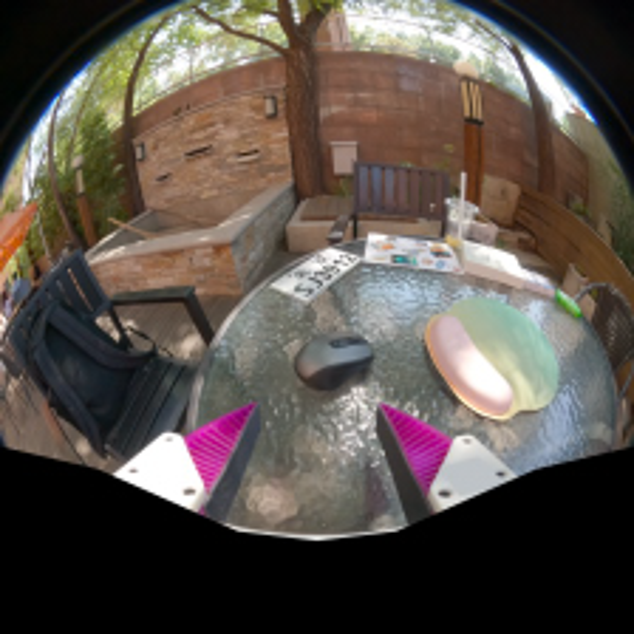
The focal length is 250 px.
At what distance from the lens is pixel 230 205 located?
3045 mm

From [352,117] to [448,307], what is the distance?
3185mm

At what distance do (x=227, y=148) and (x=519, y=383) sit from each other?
3535 millimetres

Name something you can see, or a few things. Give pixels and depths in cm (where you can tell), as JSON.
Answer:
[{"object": "brick wall", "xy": [213, 128], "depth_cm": 231.7}, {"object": "dark chair", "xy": [72, 363]}, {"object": "license plate", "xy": [312, 273], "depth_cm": 44.8}, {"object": "round glass table", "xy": [284, 425]}, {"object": "dark grey computer mouse", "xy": [335, 360], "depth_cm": 25.5}]

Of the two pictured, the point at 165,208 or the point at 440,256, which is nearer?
the point at 440,256

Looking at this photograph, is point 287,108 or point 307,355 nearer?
point 307,355

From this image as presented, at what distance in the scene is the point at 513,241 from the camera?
7.456ft

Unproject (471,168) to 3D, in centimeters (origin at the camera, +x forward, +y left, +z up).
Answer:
(154.3, -134.5, 129.4)

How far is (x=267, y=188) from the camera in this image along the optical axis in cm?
286.6

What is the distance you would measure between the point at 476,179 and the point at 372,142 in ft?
5.09

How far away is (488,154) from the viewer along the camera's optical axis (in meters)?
2.19

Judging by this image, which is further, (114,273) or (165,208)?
(165,208)

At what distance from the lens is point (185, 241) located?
58.81 inches

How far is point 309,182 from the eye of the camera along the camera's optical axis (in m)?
2.69

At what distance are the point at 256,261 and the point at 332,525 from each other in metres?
1.90

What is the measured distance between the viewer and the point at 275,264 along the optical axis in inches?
81.05

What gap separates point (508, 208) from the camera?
8.052 feet

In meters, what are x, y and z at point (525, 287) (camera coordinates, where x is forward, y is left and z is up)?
(0.389, -0.451, 0.063)
